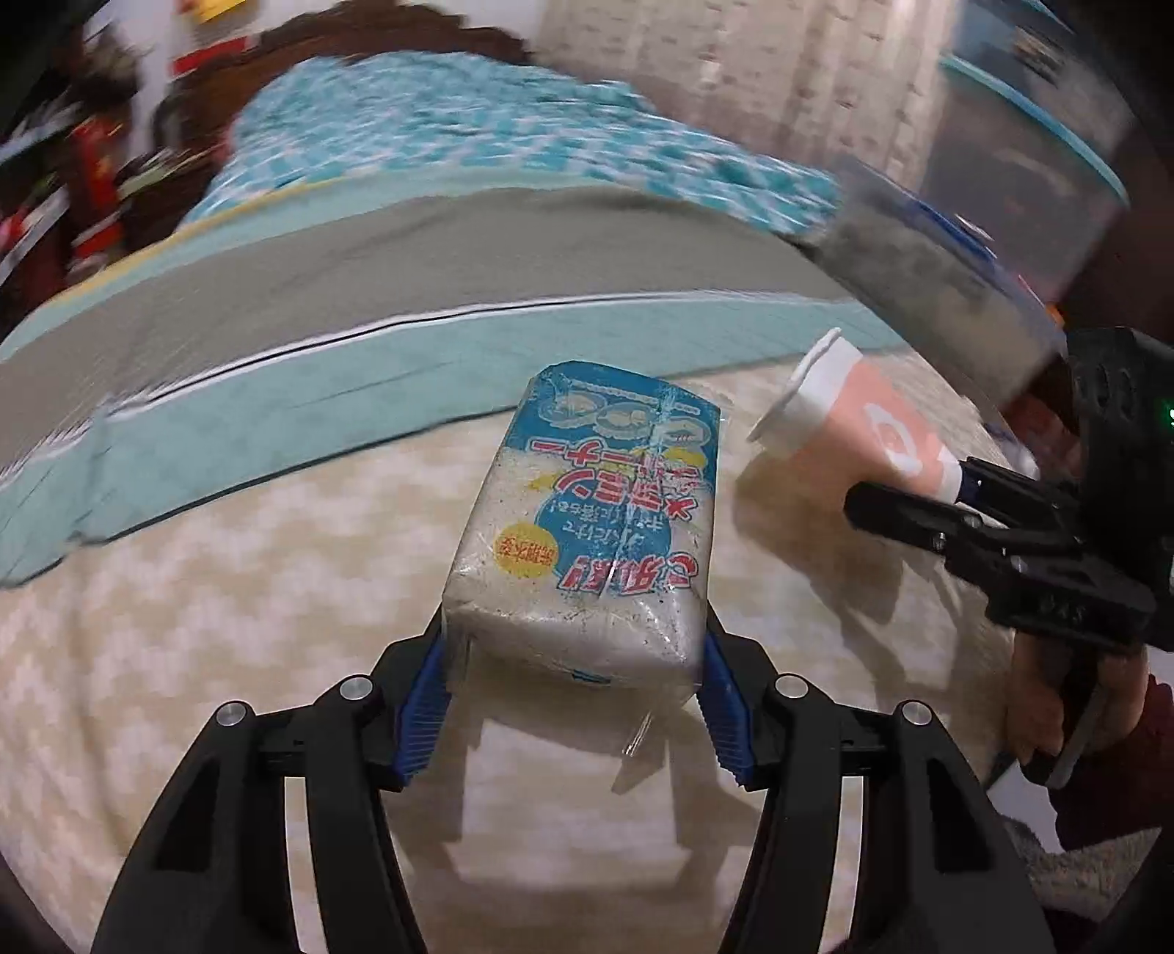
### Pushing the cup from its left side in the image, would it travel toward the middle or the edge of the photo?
The edge

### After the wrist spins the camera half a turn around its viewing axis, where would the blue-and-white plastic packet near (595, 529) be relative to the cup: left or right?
Right

